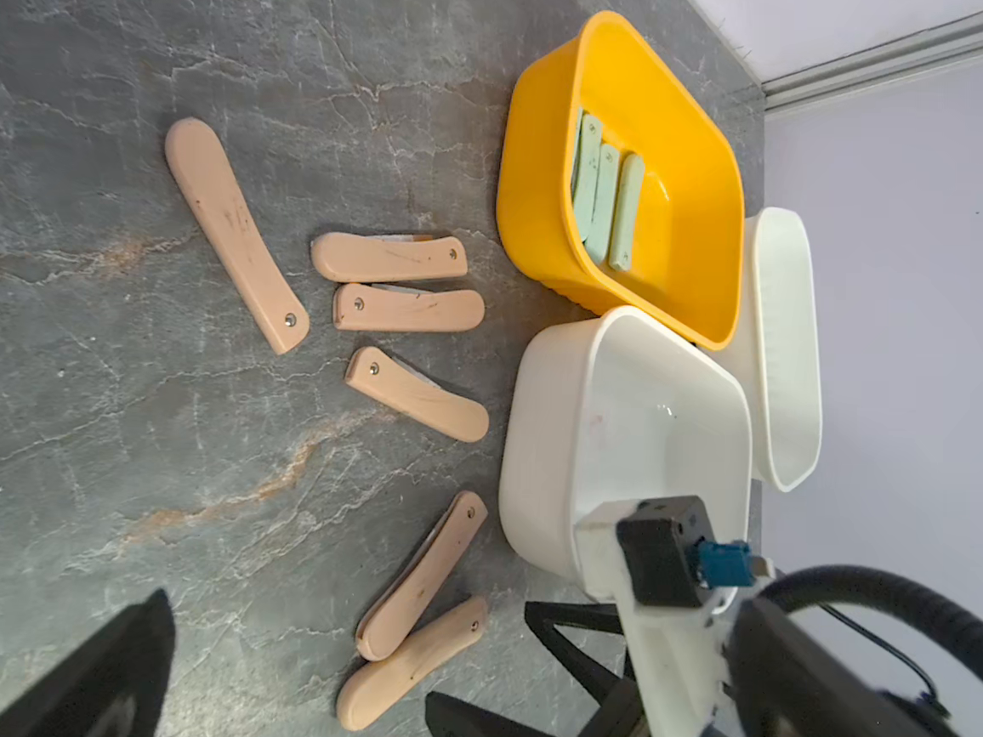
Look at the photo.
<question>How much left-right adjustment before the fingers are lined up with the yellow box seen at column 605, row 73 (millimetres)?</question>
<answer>119 millimeters right.</answer>
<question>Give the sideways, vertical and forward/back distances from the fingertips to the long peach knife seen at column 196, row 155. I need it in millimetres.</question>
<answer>96 millimeters left, 36 millimeters up, 173 millimeters forward.</answer>
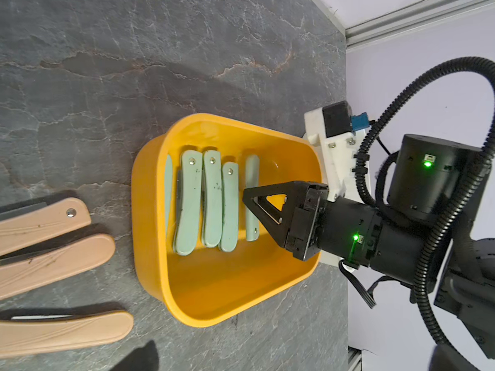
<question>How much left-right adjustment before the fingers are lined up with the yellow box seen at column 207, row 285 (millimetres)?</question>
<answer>79 millimeters left.</answer>
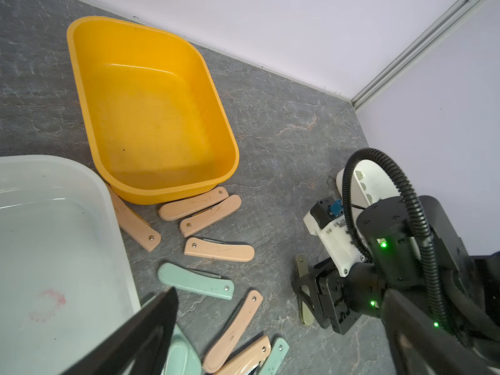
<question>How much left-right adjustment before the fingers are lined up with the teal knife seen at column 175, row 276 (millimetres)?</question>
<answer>118 millimeters left.</answer>
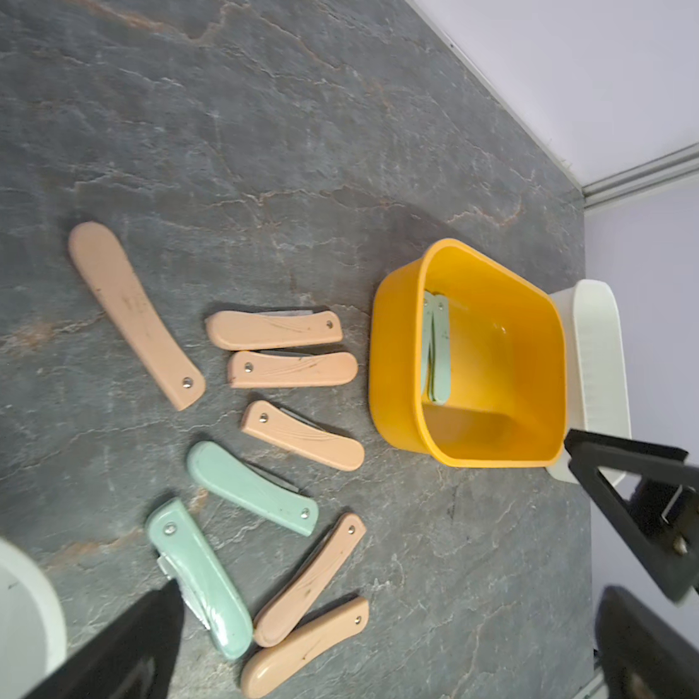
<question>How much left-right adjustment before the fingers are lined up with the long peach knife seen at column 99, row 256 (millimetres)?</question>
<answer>138 millimeters left.</answer>
